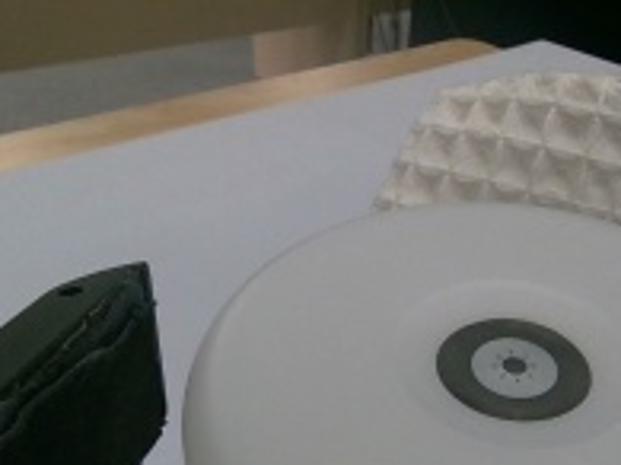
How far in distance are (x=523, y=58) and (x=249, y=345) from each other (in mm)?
559

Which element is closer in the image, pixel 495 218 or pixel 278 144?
pixel 495 218

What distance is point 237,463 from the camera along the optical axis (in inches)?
2.59

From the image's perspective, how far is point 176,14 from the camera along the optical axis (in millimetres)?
1722

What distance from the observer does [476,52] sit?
2.176ft

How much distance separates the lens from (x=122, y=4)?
5.384 feet

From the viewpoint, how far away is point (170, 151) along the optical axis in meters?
0.427

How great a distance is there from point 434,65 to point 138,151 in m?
0.295

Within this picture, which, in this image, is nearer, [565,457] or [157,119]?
[565,457]

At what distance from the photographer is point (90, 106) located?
1764 millimetres

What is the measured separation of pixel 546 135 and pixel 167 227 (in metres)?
0.223

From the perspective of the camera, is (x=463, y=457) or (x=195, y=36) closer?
(x=463, y=457)

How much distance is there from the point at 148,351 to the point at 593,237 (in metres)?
0.062

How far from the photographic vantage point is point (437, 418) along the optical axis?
66 millimetres

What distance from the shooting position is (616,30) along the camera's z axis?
1.130m

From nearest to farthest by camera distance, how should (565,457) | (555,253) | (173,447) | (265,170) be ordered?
(565,457)
(555,253)
(173,447)
(265,170)

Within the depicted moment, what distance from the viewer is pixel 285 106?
48.7 centimetres

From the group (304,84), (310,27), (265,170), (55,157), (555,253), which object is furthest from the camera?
(310,27)

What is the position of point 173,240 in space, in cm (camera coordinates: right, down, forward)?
(-6.3, 0.4, 34.2)

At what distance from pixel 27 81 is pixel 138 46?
0.253 m

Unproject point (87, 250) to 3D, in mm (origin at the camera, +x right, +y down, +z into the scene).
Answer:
(-101, 9, 336)

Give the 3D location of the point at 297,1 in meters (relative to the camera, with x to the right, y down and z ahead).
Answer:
(-0.025, -0.605, 1.887)

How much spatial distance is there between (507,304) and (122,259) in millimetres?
270
